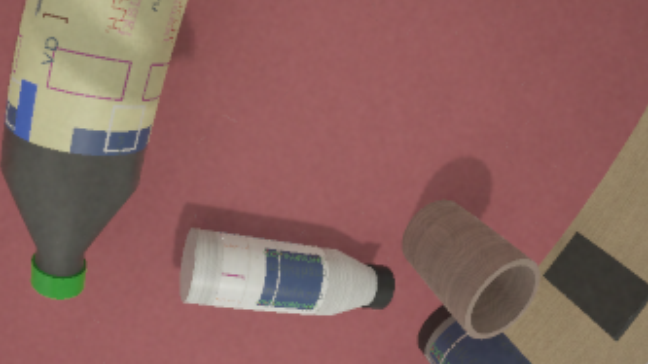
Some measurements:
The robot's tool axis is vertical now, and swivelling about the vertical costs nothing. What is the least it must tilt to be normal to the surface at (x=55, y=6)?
26 degrees
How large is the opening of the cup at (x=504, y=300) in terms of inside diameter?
5.1 centimetres
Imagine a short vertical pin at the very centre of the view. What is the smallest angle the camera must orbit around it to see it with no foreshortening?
59 degrees
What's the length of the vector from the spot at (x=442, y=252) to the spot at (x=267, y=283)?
11.0 centimetres
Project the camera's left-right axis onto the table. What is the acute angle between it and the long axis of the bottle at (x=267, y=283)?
21 degrees
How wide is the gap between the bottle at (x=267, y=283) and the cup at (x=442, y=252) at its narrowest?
1.9 centimetres
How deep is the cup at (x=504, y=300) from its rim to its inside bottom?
7.5 centimetres
